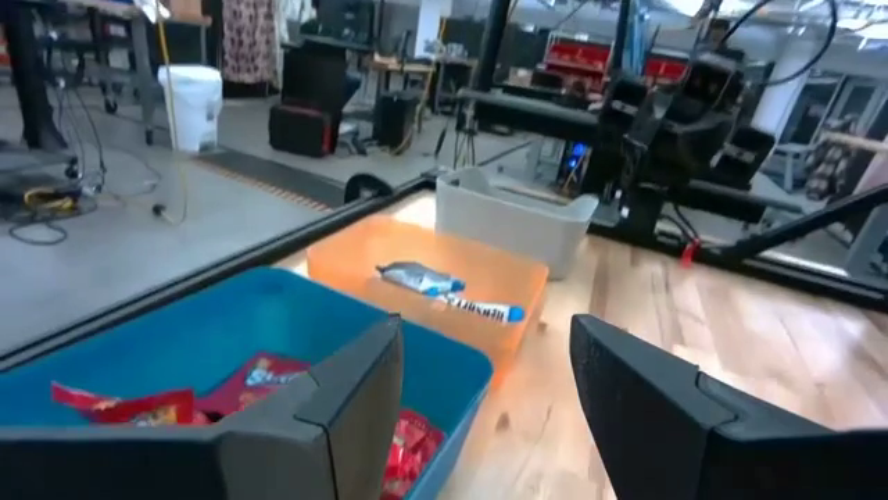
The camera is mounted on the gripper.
- how far do I still have to push forward to be even with the red candy packet at (418,439)
Reply in plain English.
- About 117 mm, forward only.
- how much do we translate the arm in the plane at right angles to the fingers to target the red candy packet at (418,439)
Reply in plain English.
- I'd say 28 mm left and 140 mm down.
